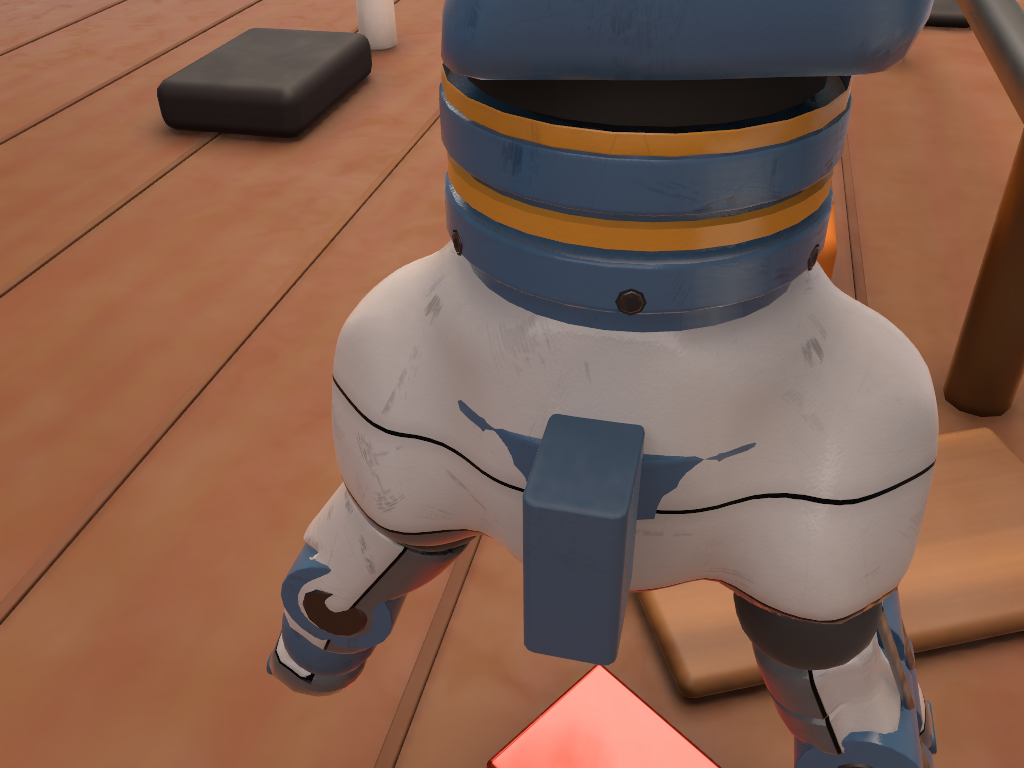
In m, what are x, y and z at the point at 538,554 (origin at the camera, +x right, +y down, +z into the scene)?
(0.004, 0.023, 0.129)

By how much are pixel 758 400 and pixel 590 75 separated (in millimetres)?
56

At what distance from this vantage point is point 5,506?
1.286ft

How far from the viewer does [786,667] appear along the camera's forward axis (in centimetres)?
16.7

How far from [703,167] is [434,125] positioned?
0.661m

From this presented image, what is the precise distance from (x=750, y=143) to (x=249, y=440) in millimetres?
348

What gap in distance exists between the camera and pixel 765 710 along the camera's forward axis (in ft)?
1.004

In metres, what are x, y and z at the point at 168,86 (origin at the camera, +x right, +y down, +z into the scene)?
(-0.264, -0.229, 0.721)

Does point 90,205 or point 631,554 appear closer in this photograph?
point 631,554

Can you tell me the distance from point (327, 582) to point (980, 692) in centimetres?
23.1

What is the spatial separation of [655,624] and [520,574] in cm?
5.7

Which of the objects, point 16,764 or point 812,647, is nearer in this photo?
point 812,647

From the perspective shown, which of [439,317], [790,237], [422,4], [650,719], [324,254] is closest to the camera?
[790,237]

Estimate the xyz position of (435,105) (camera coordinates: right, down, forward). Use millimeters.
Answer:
(-64, -233, 783)

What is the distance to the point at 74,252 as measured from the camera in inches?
22.76

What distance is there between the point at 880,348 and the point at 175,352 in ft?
1.342

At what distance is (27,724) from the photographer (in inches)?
12.07

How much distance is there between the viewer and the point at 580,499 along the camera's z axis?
125 millimetres

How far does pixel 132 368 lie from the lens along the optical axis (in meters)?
0.474

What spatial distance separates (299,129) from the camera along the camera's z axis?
0.719 metres

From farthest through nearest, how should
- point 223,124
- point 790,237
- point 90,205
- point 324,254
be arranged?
1. point 223,124
2. point 90,205
3. point 324,254
4. point 790,237

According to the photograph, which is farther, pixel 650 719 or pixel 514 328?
pixel 650 719

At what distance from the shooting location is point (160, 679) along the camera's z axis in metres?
0.320
